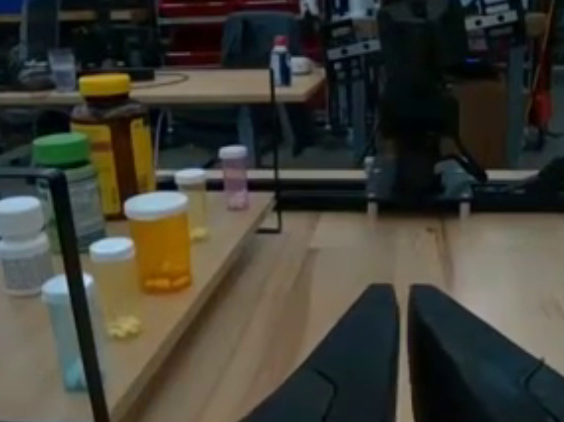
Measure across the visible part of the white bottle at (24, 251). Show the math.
True size: about 7.2 cm
Endpoints: (14, 196), (32, 294)
Apparent size = sqrt((32 - 14)^2 + (294 - 196)^2) = 100 px
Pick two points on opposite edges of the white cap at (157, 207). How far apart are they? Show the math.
True size: about 4.3 cm
Endpoints: (125, 207), (187, 207)
Apparent size = 187 - 125 = 62 px
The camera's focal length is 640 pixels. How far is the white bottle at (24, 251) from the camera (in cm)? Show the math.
Distance = focal length * true size / apparent size = 640 * 7.2 / 100 = 46.1 cm
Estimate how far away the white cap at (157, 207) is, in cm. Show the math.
Distance = focal length * true size / apparent size = 640 * 4.3 / 62 = 44.4 cm
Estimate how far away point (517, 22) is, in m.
0.560
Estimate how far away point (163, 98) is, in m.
2.163
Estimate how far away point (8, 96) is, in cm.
226.0
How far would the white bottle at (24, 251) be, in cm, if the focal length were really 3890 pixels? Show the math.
Distance = focal length * true size / apparent size = 3890 * 7.2 / 100 = 280.1 cm
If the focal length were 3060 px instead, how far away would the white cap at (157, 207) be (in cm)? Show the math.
Distance = focal length * true size / apparent size = 3060 * 4.3 / 62 = 212.2 cm
